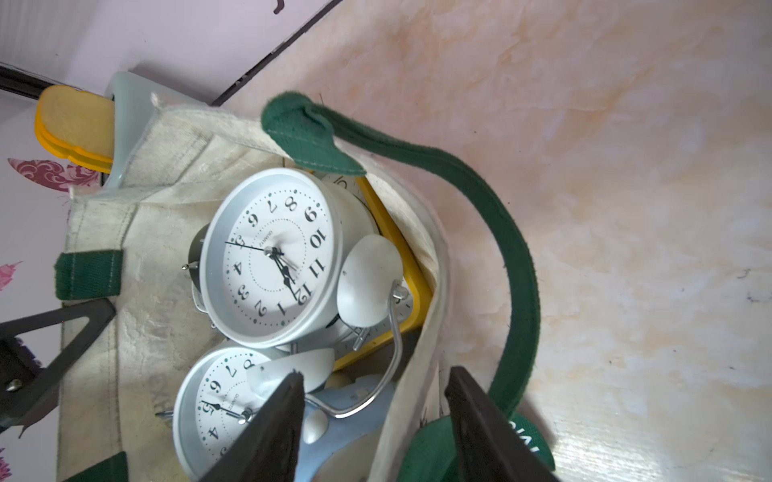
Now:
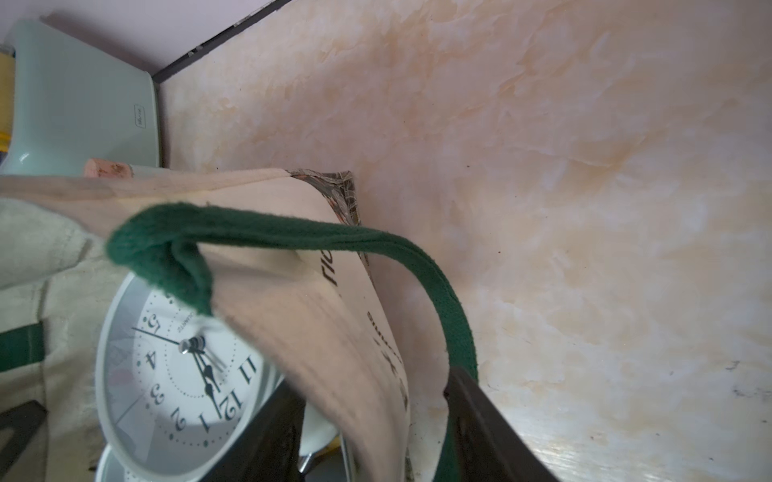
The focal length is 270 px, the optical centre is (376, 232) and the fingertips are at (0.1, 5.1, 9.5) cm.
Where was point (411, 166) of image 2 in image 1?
[425, 140]
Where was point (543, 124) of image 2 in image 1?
[540, 83]
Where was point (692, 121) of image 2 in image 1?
[679, 53]
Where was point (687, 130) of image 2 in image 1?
[675, 63]
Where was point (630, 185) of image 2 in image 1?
[626, 122]
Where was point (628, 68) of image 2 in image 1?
[613, 20]
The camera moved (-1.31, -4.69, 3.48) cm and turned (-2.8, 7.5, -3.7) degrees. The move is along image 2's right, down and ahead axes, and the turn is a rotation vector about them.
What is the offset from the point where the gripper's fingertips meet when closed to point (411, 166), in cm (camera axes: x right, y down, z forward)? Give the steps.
In image 1: (425, 140)
Lens distortion: small, but non-square pixels can throw off triangulation
Estimated depth ≈ 27.3 cm
Right of the camera ≈ 3.6 cm
Down from the camera ≈ -6.2 cm
Offset = (right, down, depth) - fingertips = (3.6, -6.2, 27.3) - (0.1, 5.1, 9.5) = (3.5, -11.3, 17.8) cm
Between the fingers? no
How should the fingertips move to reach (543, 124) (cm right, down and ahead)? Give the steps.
In image 1: (540, 83)
Lens distortion: small, but non-square pixels can throw off triangulation
Estimated depth ≈ 22.2 cm
Right of the camera ≈ 13.8 cm
Down from the camera ≈ -8.2 cm
Offset = (right, down, depth) - fingertips = (13.8, -8.2, 22.2) - (0.1, 5.1, 9.5) = (13.7, -13.3, 12.7) cm
Between the fingers? no
